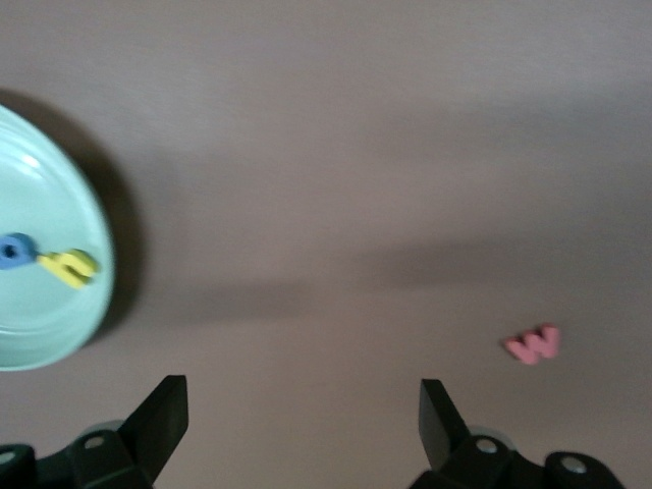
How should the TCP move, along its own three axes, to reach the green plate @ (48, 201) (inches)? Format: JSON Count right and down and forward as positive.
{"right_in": -7.3, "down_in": -3.4, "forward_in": 4.5}
